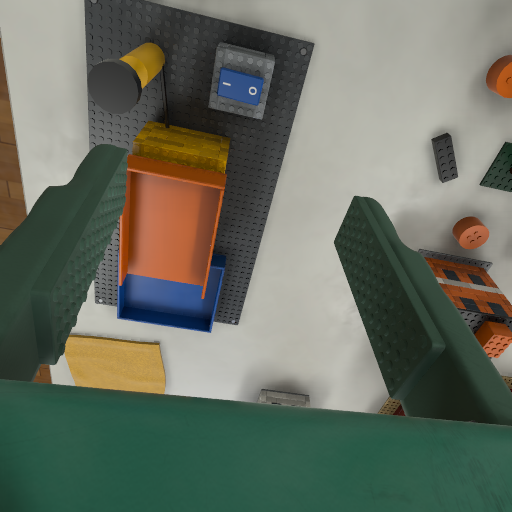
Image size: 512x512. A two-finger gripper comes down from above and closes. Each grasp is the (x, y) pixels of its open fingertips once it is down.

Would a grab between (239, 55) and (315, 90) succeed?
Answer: No

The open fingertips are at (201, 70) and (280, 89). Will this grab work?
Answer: Yes

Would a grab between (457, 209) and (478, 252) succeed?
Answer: No

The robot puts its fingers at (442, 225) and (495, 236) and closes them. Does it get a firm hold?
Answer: Yes

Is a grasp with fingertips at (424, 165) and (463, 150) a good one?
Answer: Yes

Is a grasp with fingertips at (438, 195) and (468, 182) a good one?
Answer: No

